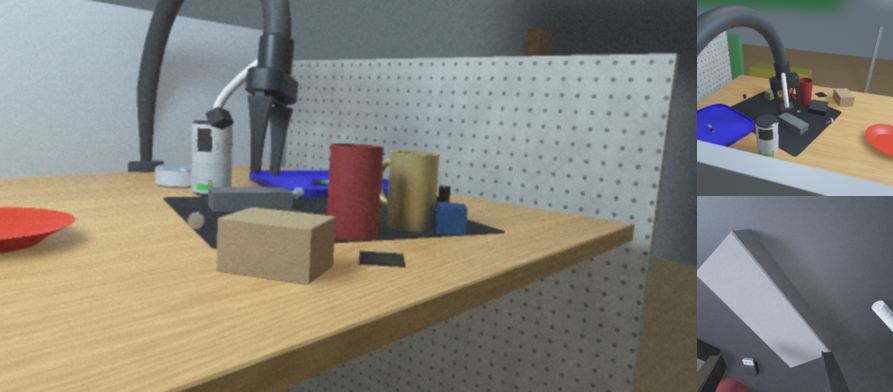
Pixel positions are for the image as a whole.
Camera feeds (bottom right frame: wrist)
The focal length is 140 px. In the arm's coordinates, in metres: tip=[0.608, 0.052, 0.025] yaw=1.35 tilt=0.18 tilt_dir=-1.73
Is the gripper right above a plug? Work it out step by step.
Plug: at (750, 367)
Going straight down, the gripper lands at: (780, 336)
Offset right in the picture ≈ -0.053 m
Offset up in the picture ≈ -0.079 m
Picture right, in the arm's axes = (cos(yaw), sin(yaw)) = (cos(1.35), sin(1.35)) = (0.219, 0.976)
Picture up, in the arm's axes = (-sin(yaw), cos(yaw)) = (-0.976, 0.219)
Move = offset right · picture right + offset up · picture up = -0.053 · (0.219, 0.976) + (-0.079) · (-0.976, 0.219) = (0.065, -0.069) m
New position = tip + move = (0.608, 0.052) + (0.065, -0.069) = (0.673, -0.017) m
Length of the move = √(0.065² + (-0.069)²) = 0.095 m
Lined up (within 0.02 m)? 0.095 ≥ 0.02, so no
